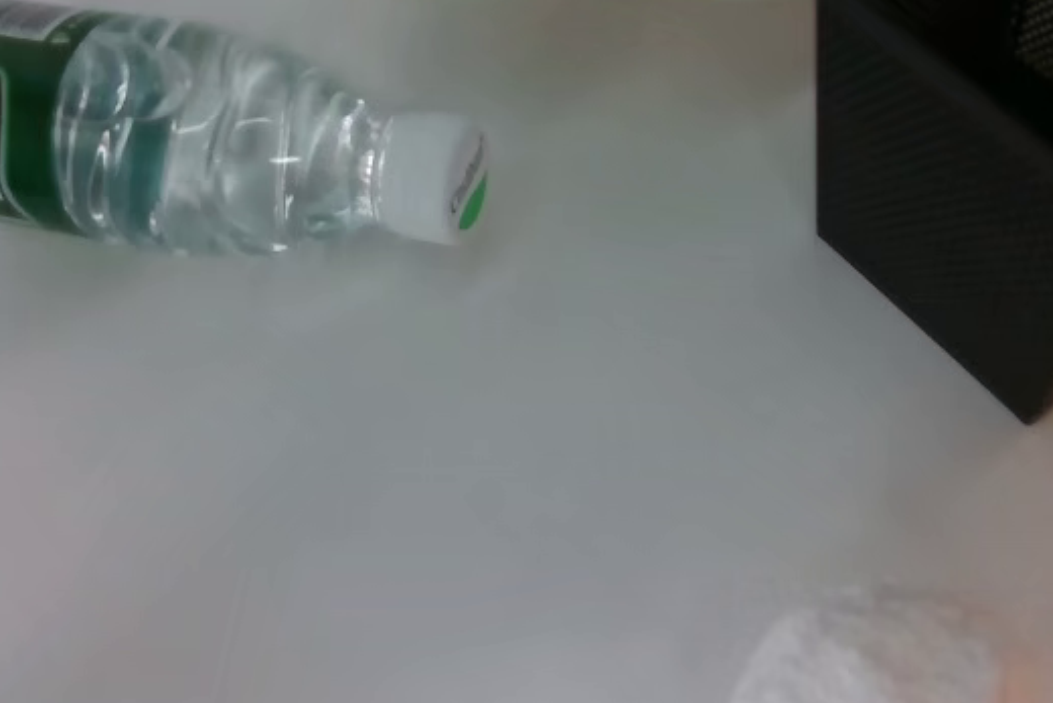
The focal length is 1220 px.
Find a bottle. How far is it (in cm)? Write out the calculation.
Location: (177, 136)
Endpoints: (191, 252), (222, 34)
Span in the image = √((222 - 191)² + (252 - 34)²) = 220 px
Actual span ≈ 5.6 cm
Depth = focal length × actual span / span in the image = 1220 × 5.6 / 220 = 31.1 cm
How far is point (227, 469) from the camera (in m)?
0.311
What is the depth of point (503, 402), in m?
0.308
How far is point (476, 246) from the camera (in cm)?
32.7
